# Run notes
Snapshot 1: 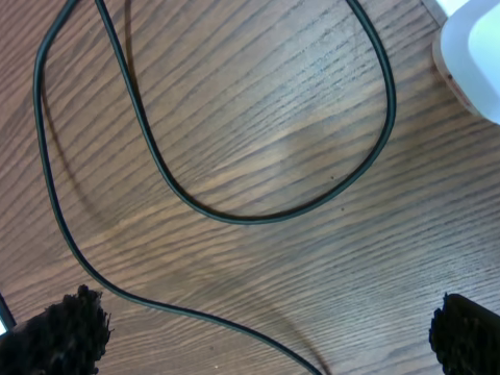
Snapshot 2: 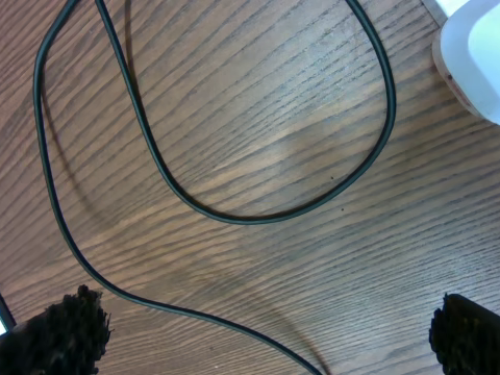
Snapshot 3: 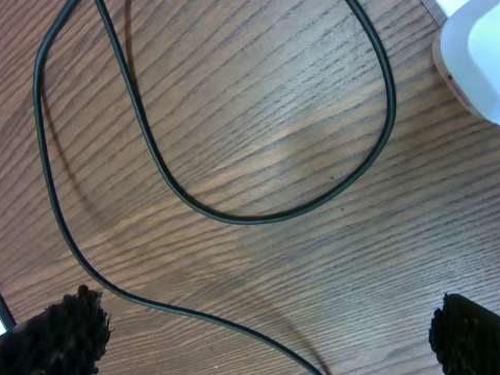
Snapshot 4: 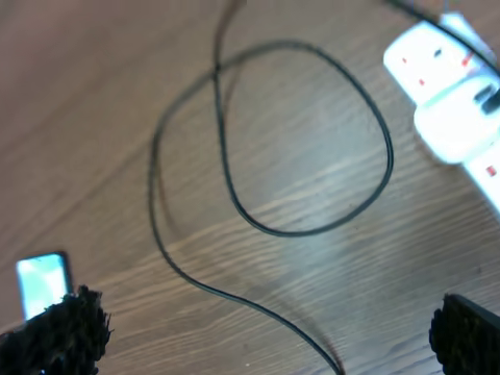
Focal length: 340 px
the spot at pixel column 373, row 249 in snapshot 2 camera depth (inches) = 8.1
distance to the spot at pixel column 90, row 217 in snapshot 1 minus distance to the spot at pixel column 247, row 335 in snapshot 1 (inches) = 1.5
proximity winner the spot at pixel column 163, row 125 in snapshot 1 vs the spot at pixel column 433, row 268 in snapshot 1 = spot at pixel column 433, row 268 in snapshot 1
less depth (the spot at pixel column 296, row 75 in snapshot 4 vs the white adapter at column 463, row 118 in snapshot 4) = white adapter at column 463, row 118 in snapshot 4
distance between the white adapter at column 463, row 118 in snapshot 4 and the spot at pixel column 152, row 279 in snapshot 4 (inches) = 13.1
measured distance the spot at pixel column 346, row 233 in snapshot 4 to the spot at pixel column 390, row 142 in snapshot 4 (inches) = 3.5
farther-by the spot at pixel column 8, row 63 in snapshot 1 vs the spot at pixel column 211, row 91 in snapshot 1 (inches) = 1.9
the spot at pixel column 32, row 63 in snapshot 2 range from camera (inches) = 10.0
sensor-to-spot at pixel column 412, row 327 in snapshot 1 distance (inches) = 8.3
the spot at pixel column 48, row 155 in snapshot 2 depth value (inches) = 10.8
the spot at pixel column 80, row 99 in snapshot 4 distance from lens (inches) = 16.4
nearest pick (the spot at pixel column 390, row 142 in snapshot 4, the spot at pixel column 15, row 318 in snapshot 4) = spot at pixel column 390, row 142 in snapshot 4
